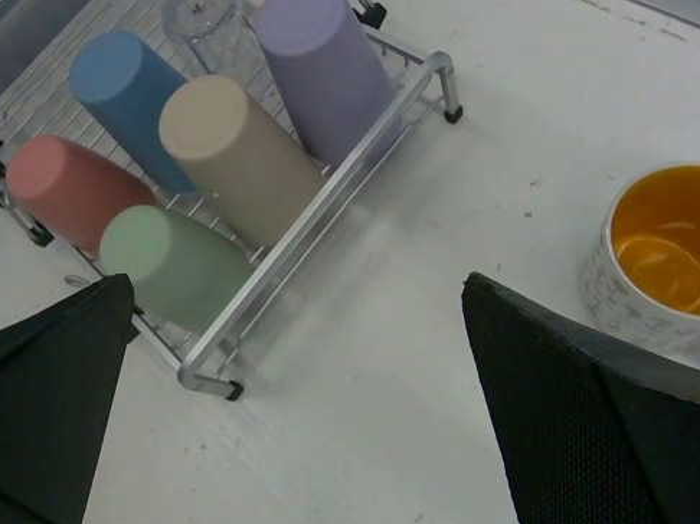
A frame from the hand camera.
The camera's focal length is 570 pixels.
If a robot told to pick up whichever of the pink cup or the orange-lined mug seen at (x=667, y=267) is on the right grabbed the wrong one, which did it grab?
=> the pink cup
If the gripper moved left, as seen from its wrist camera, would that carry it toward the pink cup?
=> yes
When handing tools across in bottom-to-top image order, which of the orange-lined mug or the pink cup passes over first?
=> the orange-lined mug
If the picture loses rows of pixels from its top, does the pink cup outlast the orange-lined mug?
=> no
